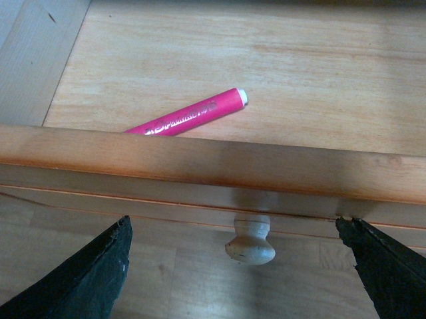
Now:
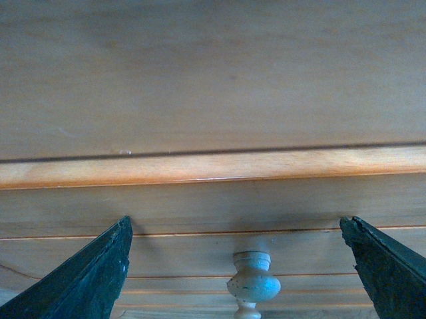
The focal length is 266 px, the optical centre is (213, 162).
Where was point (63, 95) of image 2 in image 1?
out of view
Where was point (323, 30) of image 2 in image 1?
out of view
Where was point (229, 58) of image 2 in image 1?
out of view
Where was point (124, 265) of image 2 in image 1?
on the gripper
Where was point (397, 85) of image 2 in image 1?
out of view
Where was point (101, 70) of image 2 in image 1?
out of view
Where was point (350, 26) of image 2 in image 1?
out of view
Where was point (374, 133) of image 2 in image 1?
out of view
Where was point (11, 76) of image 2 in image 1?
out of view
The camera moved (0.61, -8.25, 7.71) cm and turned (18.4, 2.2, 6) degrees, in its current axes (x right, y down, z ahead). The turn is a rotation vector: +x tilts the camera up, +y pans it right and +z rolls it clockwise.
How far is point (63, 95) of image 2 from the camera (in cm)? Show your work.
In image 1: out of view, so can't triangulate
Estimated depth ≈ 6.5 cm
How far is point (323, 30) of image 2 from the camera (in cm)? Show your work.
In image 1: out of view, so can't triangulate
Estimated depth ≈ 5.4 cm
